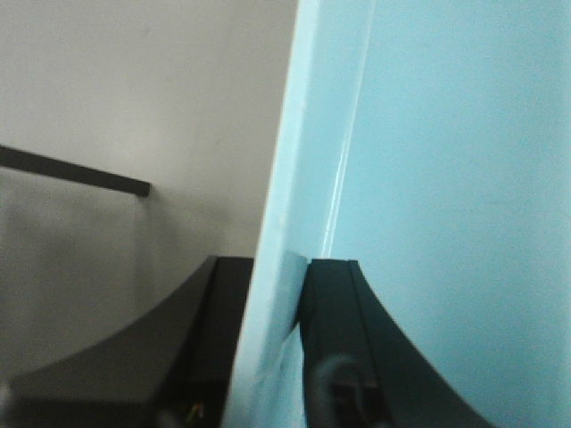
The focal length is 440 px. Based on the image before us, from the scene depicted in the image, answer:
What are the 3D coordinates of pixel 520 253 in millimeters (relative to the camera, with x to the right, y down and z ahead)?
(113, 27, 204)

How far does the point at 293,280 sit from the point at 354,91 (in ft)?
0.534

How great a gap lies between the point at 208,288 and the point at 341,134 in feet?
0.467

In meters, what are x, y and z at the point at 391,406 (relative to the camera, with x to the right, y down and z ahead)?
(0.017, 0.031, 0.065)

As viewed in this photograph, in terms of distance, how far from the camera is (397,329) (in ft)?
0.288

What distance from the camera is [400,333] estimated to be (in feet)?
0.284

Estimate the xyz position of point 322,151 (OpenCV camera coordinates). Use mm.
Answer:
(17, -16, 163)

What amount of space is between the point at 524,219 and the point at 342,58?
113 millimetres

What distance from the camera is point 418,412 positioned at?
0.211ft

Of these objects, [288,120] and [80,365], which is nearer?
[80,365]

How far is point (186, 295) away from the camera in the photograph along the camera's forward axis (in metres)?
0.096

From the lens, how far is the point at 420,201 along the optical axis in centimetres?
22.8

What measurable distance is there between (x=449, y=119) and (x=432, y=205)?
1.77 inches

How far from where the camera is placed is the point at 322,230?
225mm

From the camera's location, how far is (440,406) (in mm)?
66

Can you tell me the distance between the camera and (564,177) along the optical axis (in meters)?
0.198

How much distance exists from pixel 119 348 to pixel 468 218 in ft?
0.619

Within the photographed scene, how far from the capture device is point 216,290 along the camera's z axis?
101 millimetres

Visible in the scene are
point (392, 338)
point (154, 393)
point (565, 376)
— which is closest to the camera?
point (154, 393)

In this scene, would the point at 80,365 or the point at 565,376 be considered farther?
the point at 565,376

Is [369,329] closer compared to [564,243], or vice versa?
[369,329]

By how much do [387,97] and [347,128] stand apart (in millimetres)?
28

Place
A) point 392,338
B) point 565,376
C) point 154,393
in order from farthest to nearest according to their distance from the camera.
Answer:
1. point 565,376
2. point 392,338
3. point 154,393
